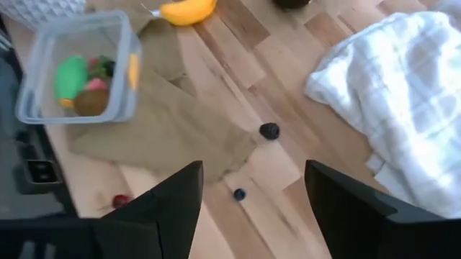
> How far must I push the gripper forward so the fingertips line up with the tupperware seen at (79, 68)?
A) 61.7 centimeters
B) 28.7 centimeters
B)
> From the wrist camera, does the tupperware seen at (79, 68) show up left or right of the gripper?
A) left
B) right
A)
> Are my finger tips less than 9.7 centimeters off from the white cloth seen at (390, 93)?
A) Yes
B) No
B)
